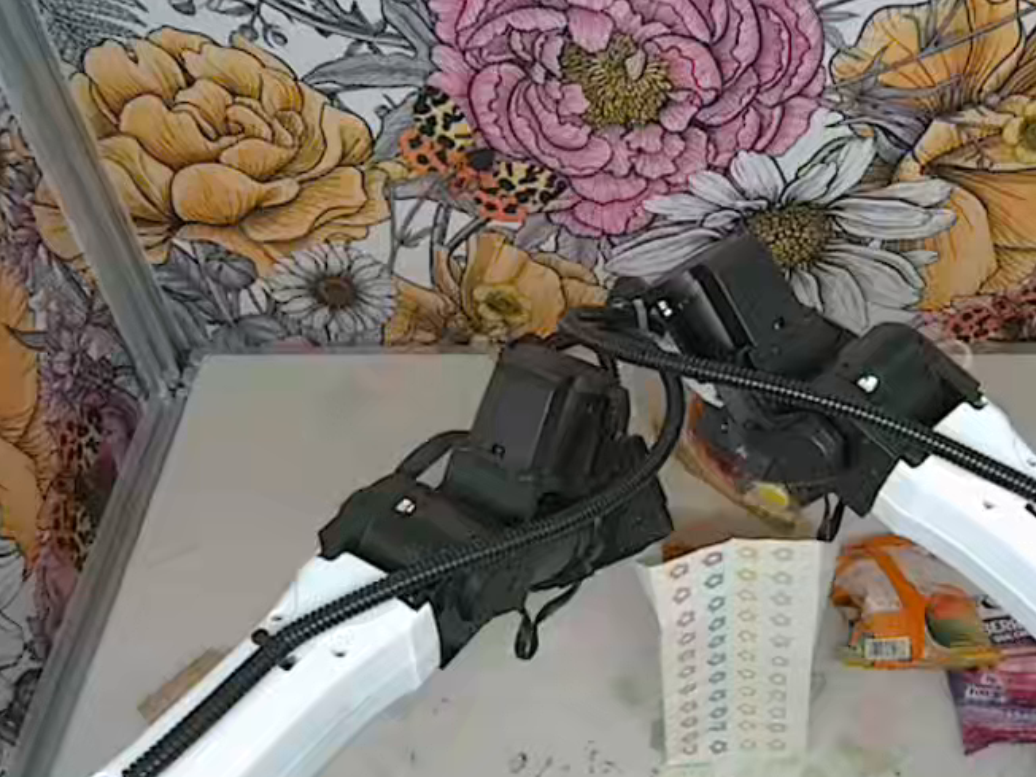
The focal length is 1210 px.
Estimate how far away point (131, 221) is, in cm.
114.8
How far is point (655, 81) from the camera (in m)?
1.04
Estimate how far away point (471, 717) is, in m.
0.98
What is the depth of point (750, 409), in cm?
62.5
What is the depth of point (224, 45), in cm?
101.2
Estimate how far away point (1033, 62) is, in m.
1.03
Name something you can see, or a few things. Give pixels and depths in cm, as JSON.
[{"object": "white printed paper bag", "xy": [736, 618], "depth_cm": 81.4}]
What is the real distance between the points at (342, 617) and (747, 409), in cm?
22.9
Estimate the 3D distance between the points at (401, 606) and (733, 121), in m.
0.68
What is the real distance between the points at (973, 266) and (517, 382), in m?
0.73
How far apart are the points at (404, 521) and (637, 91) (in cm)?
61.2
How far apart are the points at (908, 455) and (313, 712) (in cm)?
27.7
